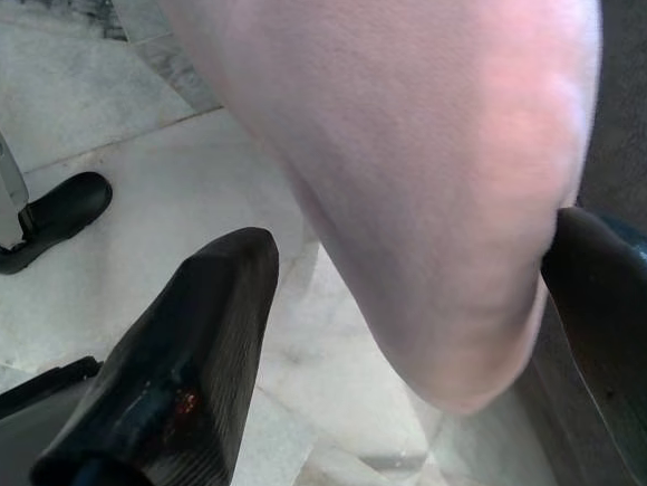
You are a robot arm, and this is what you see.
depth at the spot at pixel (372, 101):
0.074 metres
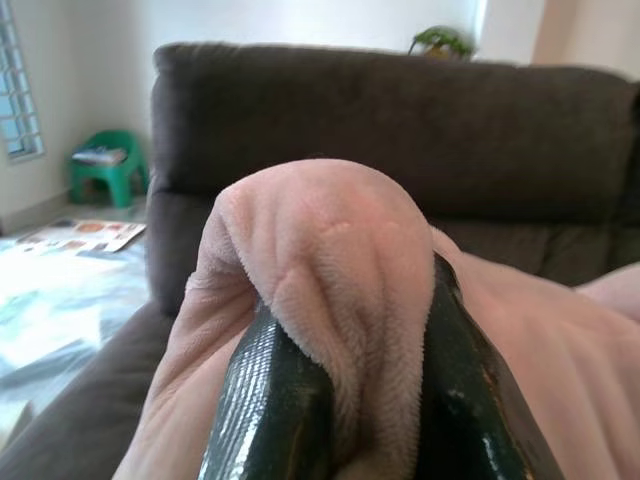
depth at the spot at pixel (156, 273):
0.603 metres
